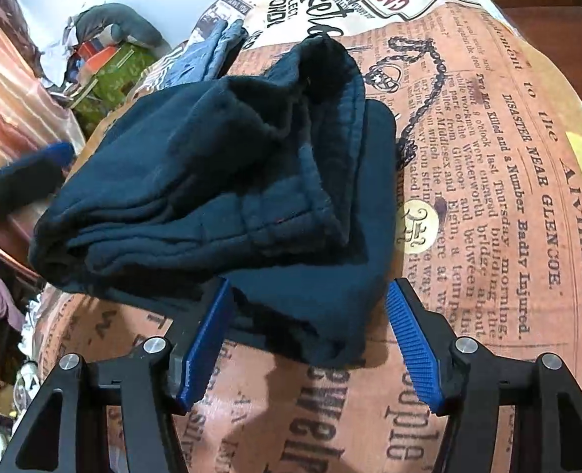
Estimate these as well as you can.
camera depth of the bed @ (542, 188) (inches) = 6.2
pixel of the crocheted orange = No crocheted orange in this image.
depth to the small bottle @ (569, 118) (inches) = Can't see any small bottle.
